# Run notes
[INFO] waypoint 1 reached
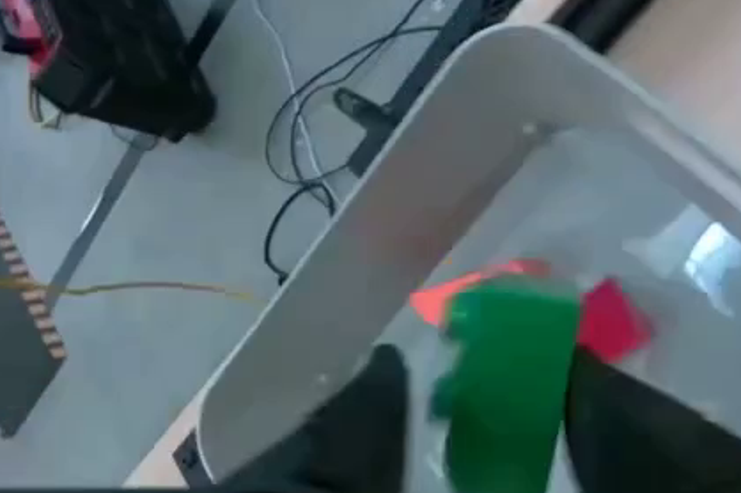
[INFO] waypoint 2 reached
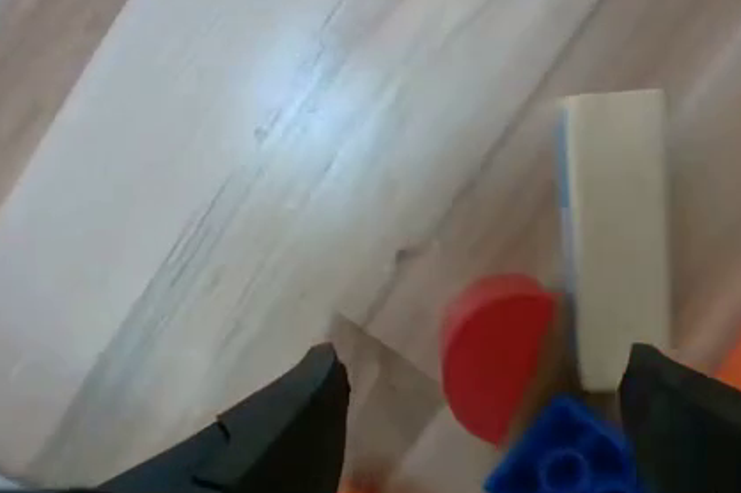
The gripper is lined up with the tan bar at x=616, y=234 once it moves 3.6cm to the right and 1.6cm up.
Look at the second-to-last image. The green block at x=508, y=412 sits 1.6cm from the gripper's fingertips.
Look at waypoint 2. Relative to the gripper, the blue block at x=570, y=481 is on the right.
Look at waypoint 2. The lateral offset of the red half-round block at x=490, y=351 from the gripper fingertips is 0.4cm to the right.
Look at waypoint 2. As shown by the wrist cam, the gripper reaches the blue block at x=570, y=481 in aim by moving down.
